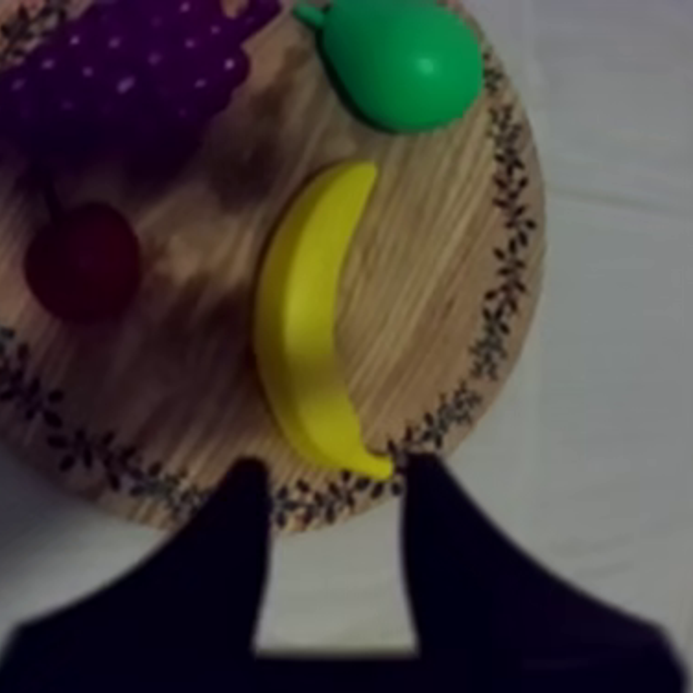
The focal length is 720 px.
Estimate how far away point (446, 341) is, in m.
0.35
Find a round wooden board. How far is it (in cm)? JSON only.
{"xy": [128, 408], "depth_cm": 29.0}
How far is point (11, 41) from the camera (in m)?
0.25
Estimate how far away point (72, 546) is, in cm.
28.9
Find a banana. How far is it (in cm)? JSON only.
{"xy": [299, 277], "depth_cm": 28.6}
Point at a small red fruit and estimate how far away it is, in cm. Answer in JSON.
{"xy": [83, 251], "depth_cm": 24.1}
